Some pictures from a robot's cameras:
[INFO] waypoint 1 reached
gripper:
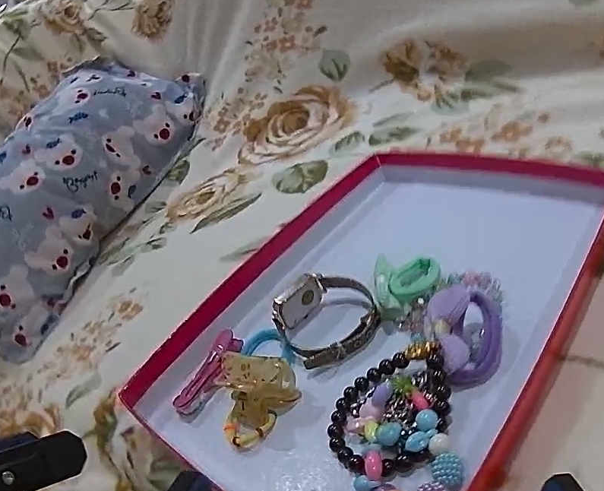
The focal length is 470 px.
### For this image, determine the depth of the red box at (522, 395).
Depth: 15.7 cm.

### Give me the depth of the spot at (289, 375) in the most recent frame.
I'd estimate 23.6 cm.

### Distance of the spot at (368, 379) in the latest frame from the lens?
It's roughly 22.7 cm from the lens.

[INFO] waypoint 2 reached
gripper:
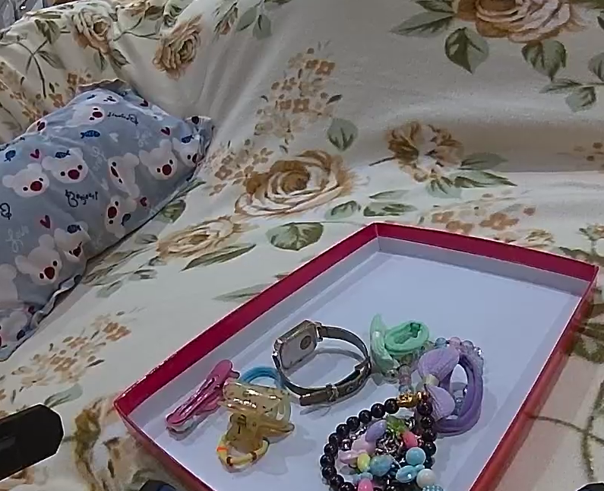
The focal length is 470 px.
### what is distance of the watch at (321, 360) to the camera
31.0 cm or so.

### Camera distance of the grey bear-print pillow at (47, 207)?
Looks like 62.1 cm.

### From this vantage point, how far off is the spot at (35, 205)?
About 60.8 cm.

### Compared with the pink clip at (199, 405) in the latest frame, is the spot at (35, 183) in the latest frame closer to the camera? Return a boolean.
false

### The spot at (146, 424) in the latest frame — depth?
Depth: 28.0 cm.

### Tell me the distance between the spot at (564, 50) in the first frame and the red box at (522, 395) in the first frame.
Just about 44.6 cm.

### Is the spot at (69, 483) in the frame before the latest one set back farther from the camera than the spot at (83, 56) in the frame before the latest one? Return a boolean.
false

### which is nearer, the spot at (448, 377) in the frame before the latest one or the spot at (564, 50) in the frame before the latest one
The spot at (448, 377) in the frame before the latest one is closer to the camera.

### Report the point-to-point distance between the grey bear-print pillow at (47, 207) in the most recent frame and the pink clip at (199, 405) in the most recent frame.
Around 49.3 cm.

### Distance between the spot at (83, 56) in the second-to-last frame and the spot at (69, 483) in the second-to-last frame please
Just about 84.1 cm.

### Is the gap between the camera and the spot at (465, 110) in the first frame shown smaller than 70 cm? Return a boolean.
true

